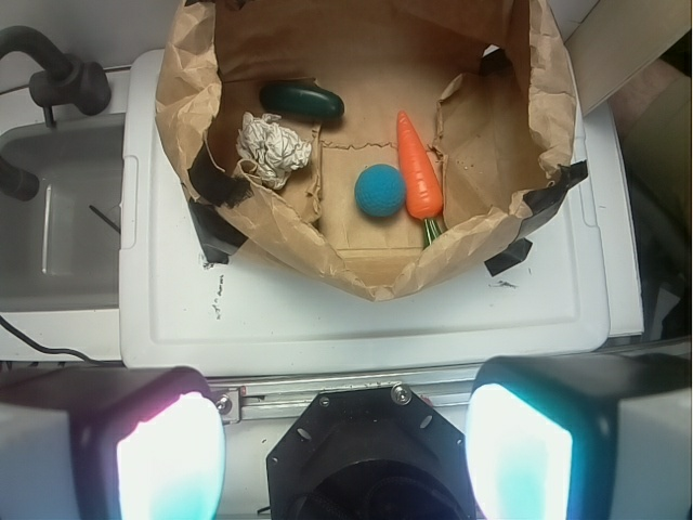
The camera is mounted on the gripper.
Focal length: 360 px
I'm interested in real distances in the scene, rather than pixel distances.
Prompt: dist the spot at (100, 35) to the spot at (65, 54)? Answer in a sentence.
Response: The straight-line distance between the spot at (100, 35) and the spot at (65, 54) is 3.5 centimetres.

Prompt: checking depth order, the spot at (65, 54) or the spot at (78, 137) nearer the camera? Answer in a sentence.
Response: Of the two, the spot at (65, 54) and the spot at (78, 137), the one nearest the camera is the spot at (65, 54).

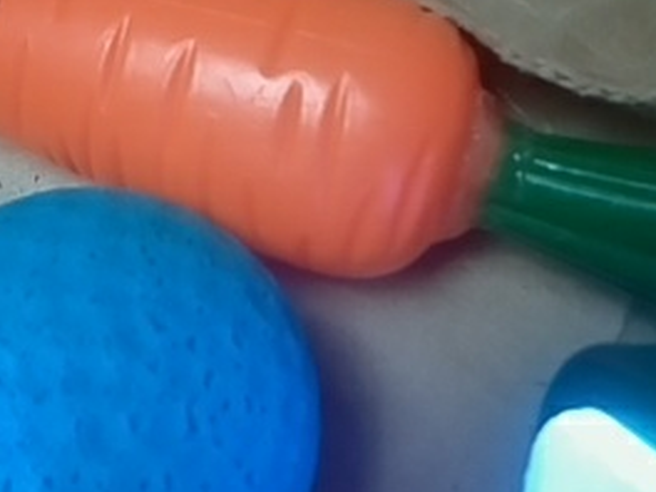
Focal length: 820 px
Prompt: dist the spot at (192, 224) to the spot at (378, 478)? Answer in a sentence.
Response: The straight-line distance between the spot at (192, 224) and the spot at (378, 478) is 3.3 centimetres.

